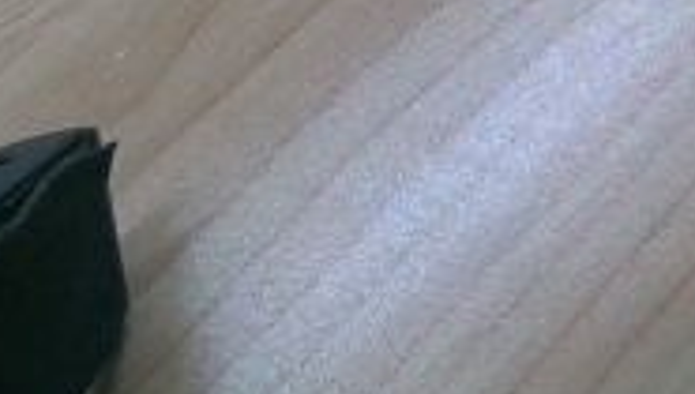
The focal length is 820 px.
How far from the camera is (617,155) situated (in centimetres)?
10.0

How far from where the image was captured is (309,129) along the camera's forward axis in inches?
4.22

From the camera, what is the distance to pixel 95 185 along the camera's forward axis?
0.278 ft

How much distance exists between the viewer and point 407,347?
9.6 centimetres

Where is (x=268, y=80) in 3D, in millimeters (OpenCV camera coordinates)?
(-10, -16, 111)

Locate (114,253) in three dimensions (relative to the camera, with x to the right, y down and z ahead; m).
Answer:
(-0.024, 0.006, 0.089)

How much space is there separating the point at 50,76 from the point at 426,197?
53 mm

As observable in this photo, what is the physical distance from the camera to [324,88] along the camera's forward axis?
4.29 inches

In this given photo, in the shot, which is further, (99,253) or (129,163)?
(129,163)

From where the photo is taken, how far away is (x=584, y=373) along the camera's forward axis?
92mm

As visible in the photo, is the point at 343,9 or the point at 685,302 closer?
the point at 685,302

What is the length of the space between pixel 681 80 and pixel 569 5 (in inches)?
0.73

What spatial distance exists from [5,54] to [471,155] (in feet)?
0.21

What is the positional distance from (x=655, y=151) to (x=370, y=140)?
0.120 ft

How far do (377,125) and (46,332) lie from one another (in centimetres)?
4.7

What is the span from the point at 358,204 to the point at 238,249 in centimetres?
1.6

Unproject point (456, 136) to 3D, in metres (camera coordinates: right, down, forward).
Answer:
(0.014, -0.008, 0.104)

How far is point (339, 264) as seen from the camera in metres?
0.10

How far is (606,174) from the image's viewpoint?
100mm

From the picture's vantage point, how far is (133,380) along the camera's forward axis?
9.9cm
